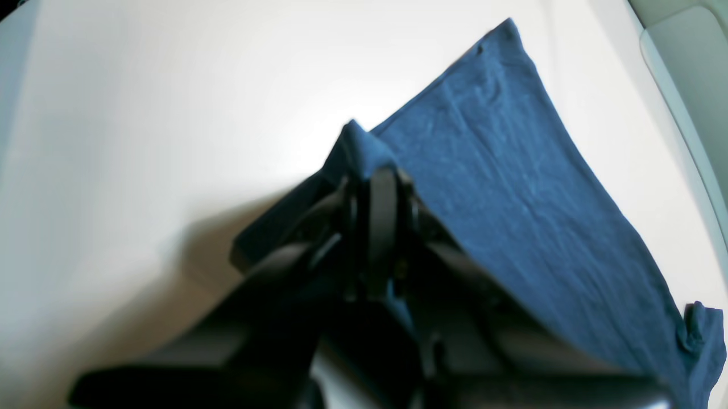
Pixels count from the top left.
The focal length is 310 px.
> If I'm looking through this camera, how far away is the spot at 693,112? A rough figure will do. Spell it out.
forty-eight centimetres
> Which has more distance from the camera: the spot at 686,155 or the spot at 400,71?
the spot at 686,155
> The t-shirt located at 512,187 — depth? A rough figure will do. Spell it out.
twenty-seven centimetres
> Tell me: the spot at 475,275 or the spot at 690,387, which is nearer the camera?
the spot at 475,275
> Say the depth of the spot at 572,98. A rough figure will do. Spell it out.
thirty-four centimetres
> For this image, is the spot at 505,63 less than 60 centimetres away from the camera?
yes
